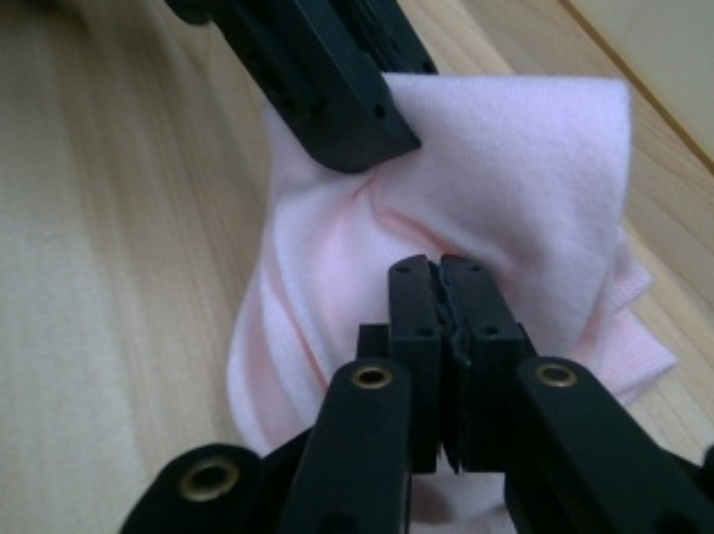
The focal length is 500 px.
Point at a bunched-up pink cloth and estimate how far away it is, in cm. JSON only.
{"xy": [505, 196], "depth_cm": 8.6}
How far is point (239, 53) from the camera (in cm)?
9.0
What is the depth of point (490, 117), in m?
0.084
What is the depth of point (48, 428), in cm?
10.6
